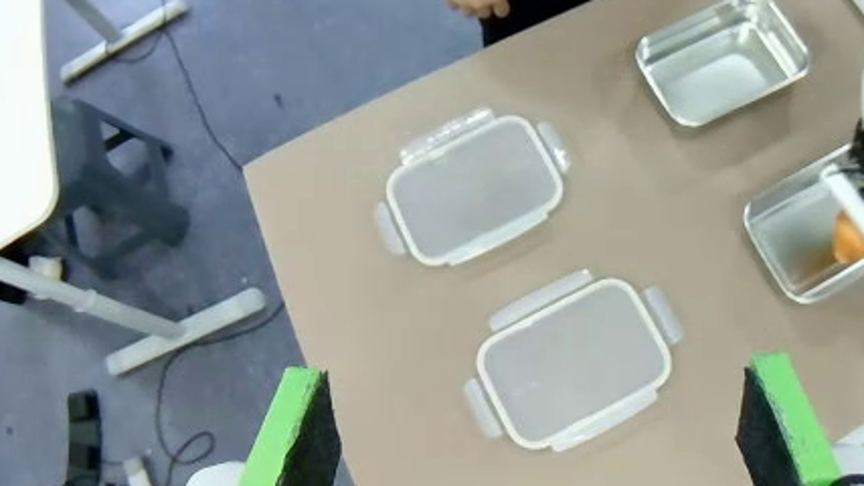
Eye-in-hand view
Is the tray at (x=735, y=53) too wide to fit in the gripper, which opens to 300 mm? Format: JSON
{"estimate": false}
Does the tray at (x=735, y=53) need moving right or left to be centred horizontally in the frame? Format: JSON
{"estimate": "left"}
